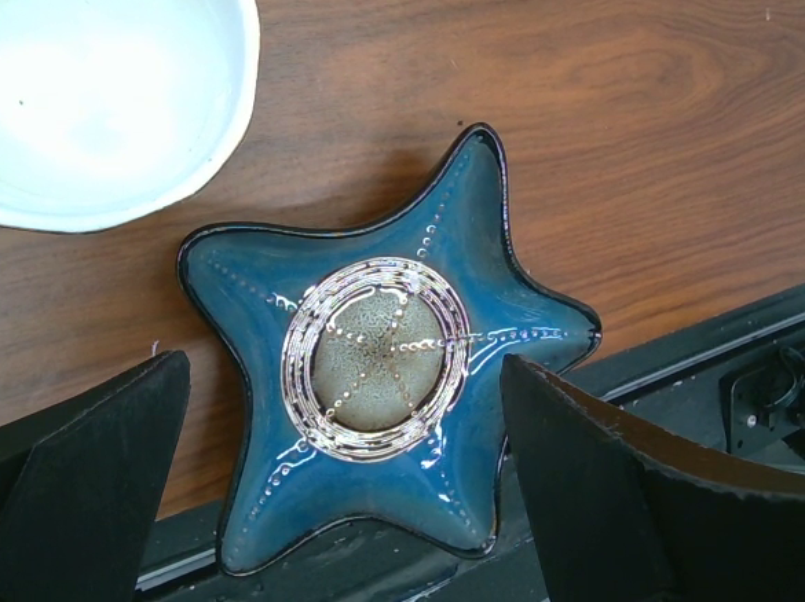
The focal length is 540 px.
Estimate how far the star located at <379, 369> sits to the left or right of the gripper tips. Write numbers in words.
one centimetre right
